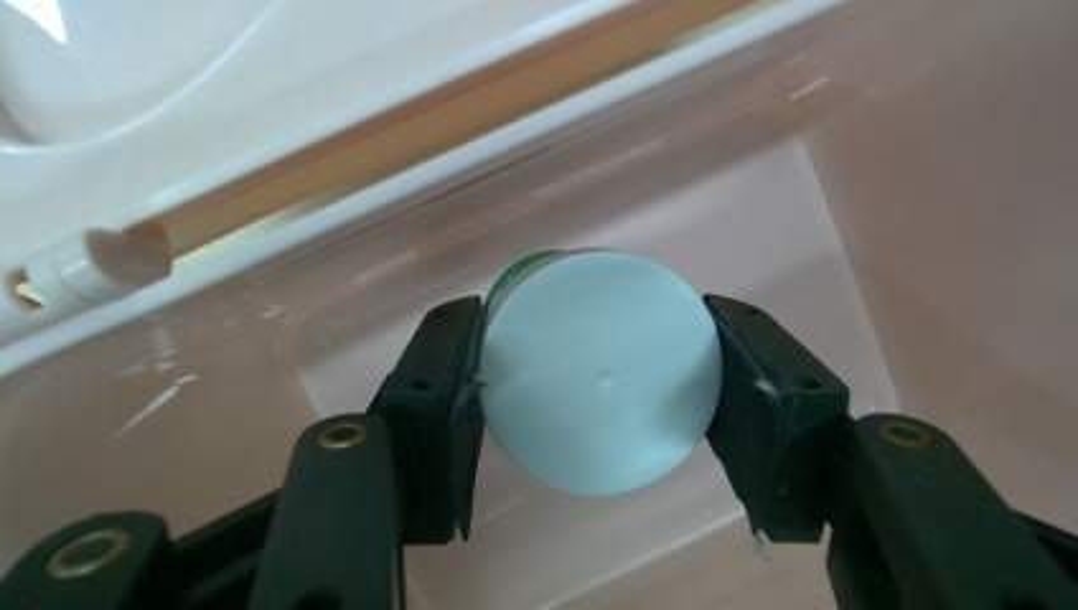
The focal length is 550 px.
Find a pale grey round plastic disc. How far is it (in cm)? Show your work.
Position in the image: (601, 362)
Edge pixels: (601, 252), (601, 494)
Span in pixels = 494 - 252 = 242 px
Real span ≈ 4.0 cm
Distance from the camera = focal length × real span / span in pixels = 550 × 4.0 / 242 = 9.1 cm
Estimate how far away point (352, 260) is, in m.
0.190
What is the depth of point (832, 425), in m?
0.073
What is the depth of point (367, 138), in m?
0.080
